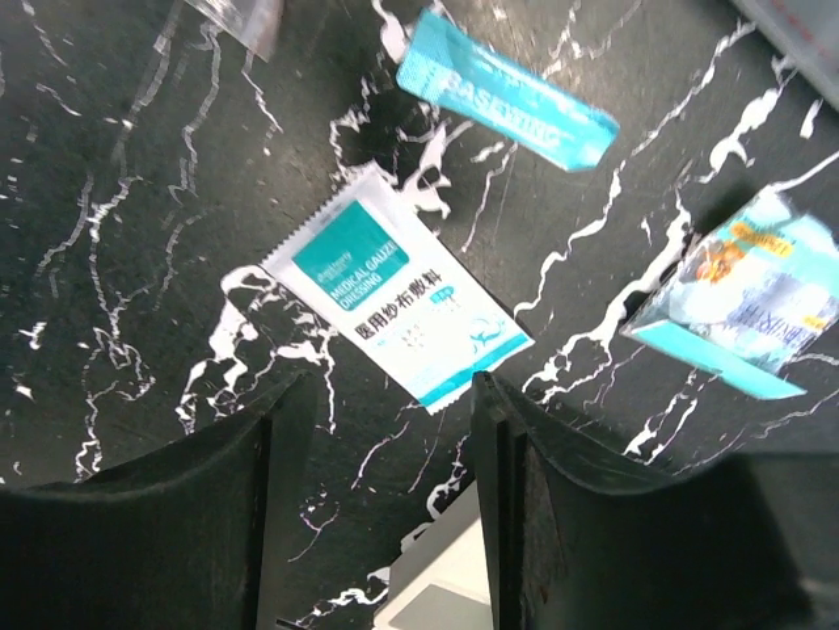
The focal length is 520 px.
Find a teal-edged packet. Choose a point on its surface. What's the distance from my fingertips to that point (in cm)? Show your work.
Where the fingertips would meet: pixel (392, 378), depth: about 14.9 cm
Teal-edged packet: pixel (750, 298), depth: about 19.7 cm
Forward = object depth - fingertip depth = 19.7 - 14.9 = 4.8 cm
Right of the fingertips: about 13.6 cm
Down from the fingertips: about -2.5 cm
Total distance = sqrt(forward^2 + right^2 + down^2) = sqrt(4.8^2 + 13.6^2 + (-2.5)^2) = 14.6 cm
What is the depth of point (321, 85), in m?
0.171
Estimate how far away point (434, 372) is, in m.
0.228
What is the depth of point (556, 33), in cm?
16.4
